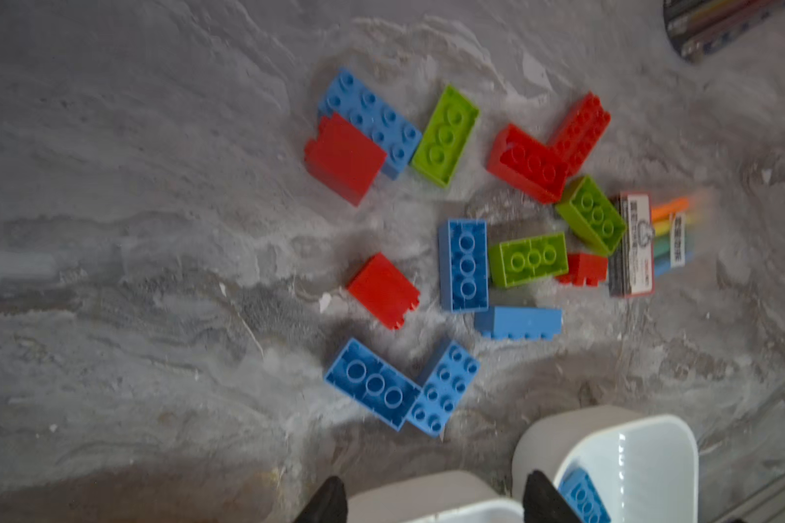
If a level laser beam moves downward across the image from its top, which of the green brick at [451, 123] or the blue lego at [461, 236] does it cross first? the green brick
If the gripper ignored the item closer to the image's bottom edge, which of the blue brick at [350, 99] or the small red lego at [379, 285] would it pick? the blue brick
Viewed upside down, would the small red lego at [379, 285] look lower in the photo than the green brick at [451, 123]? no
